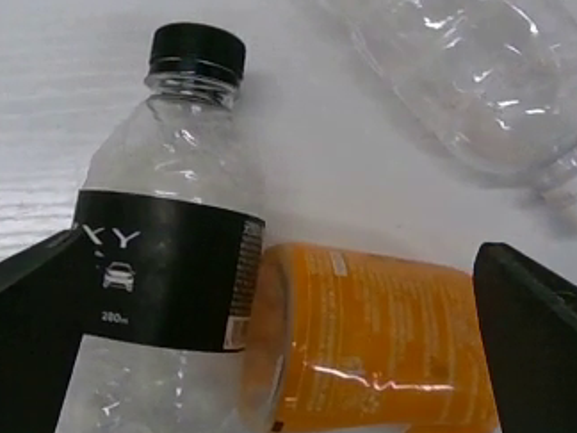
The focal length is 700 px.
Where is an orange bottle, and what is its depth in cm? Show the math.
Position in the image: (362, 339)
Edges: (368, 425), (375, 254)
Size in the image = sqrt((375 - 368)^2 + (425 - 254)^2) = 171 px
Actual size: about 5.2 cm
Depth = focal length * actual size / size in the image = 700 * 5.2 / 171 = 21.3 cm
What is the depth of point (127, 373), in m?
0.198
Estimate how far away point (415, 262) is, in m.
0.235
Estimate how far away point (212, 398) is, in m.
0.205
